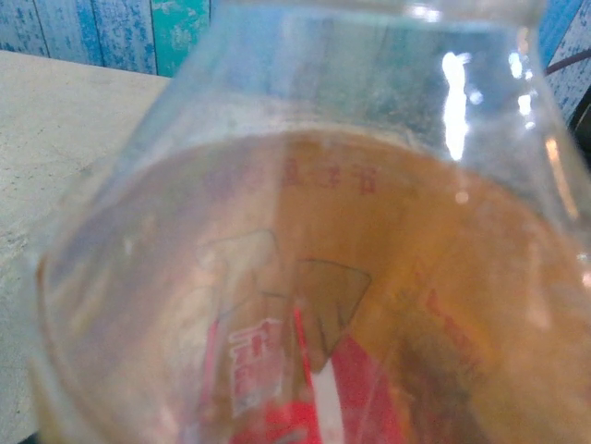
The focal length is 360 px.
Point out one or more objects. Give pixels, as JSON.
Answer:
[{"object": "red label", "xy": [286, 422]}, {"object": "amber bottle", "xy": [369, 278]}]

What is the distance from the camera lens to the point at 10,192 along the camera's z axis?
251 millimetres

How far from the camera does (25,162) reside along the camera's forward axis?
283mm

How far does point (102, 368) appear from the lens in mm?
172

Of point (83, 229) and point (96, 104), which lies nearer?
point (83, 229)

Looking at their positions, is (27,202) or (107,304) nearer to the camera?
(107,304)

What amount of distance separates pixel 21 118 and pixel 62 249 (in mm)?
202

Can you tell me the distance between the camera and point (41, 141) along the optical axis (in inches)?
12.23

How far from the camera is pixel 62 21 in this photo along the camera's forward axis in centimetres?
50.5

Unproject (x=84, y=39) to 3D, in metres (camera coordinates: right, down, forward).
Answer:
(-0.308, -0.265, 0.517)

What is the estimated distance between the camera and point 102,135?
0.335 metres

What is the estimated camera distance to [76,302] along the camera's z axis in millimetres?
195

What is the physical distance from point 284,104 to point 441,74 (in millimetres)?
175

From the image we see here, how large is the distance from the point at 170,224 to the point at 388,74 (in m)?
0.279

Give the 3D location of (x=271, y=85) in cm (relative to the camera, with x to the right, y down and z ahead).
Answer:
(-2.5, -13.6, 35.7)

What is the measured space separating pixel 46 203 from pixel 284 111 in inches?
8.30

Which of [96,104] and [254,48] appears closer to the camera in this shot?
[254,48]

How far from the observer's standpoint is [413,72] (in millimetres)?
383
